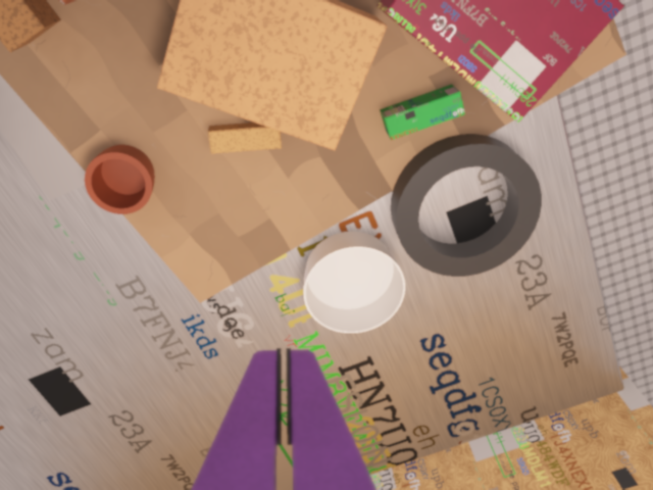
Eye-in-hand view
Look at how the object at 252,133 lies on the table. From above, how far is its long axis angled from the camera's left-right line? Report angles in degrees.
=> 2
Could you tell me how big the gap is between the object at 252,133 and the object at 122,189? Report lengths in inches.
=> 1.8
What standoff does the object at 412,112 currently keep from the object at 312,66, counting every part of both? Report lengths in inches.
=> 1.1
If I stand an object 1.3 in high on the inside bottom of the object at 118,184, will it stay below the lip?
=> no
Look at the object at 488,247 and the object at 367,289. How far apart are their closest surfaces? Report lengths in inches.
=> 0.4
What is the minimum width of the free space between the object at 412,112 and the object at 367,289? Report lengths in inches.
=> 3.2
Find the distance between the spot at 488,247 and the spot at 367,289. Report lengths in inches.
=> 4.1
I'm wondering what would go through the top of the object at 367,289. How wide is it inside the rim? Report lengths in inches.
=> 3.1
